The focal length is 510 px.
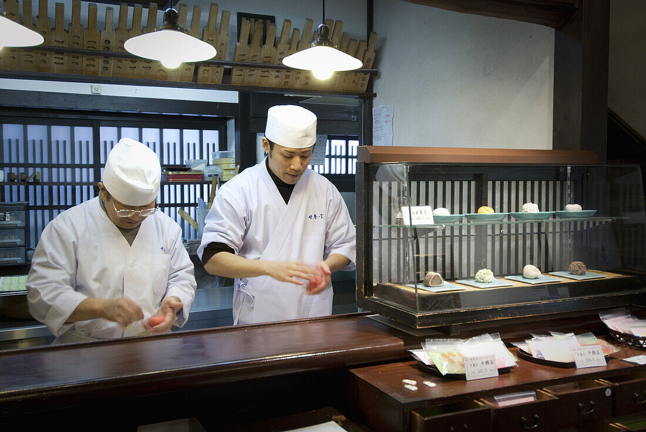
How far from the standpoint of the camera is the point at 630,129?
10.8 ft

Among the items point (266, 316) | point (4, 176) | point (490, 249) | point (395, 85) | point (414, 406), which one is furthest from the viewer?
point (4, 176)

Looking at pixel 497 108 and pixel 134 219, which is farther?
pixel 497 108

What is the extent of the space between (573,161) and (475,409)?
1.38 meters

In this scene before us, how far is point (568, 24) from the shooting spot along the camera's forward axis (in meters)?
2.65

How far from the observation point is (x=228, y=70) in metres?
3.84

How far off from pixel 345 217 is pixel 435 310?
1144mm

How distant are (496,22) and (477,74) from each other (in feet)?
1.06

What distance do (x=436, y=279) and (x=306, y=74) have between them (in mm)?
2563

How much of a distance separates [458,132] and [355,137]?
2695 millimetres

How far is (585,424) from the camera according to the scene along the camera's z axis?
1.64m

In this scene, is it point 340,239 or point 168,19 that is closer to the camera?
point 168,19

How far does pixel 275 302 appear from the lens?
261 centimetres

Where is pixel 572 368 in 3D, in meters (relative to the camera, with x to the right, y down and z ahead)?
(0.83, 0.51, 1.70)

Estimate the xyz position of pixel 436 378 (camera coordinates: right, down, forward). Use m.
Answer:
(0.35, 0.51, 1.60)

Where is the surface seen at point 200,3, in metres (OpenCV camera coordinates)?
(-0.93, -1.63, 3.91)

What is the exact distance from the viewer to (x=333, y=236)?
2.78 m

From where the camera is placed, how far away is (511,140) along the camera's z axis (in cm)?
302

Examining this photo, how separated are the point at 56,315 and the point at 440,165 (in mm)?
1573

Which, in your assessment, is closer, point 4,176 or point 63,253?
point 63,253

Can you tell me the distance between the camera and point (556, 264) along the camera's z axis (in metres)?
2.19

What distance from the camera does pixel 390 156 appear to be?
6.44 feet

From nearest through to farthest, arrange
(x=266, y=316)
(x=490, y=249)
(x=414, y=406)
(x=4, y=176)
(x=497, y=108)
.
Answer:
(x=414, y=406) → (x=490, y=249) → (x=266, y=316) → (x=497, y=108) → (x=4, y=176)
